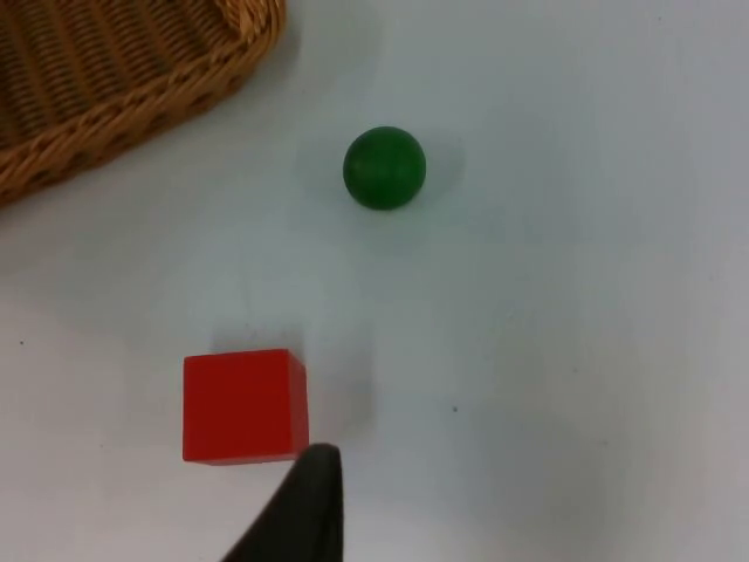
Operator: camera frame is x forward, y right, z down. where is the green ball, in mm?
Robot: (359, 7, -70)
